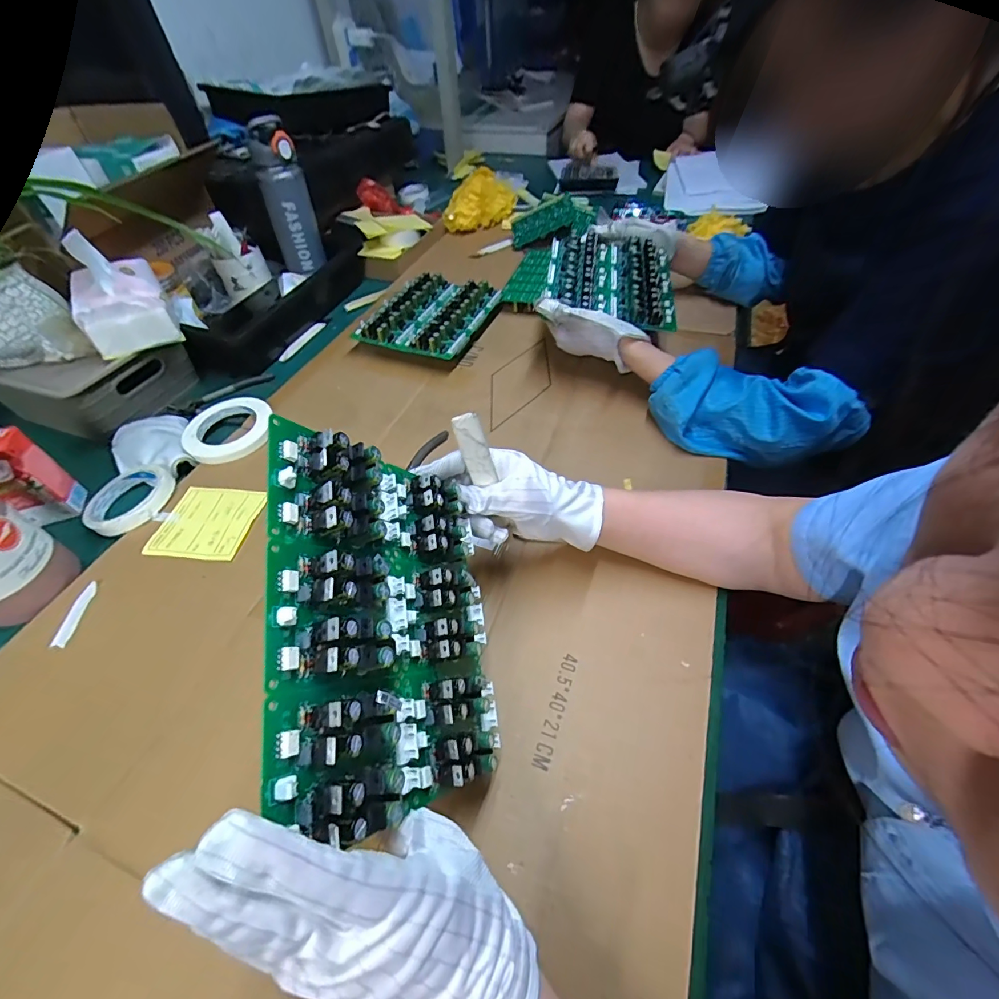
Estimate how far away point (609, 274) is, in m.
0.652
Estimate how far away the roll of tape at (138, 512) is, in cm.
52.6
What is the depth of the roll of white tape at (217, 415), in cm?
59.2
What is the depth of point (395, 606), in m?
0.264
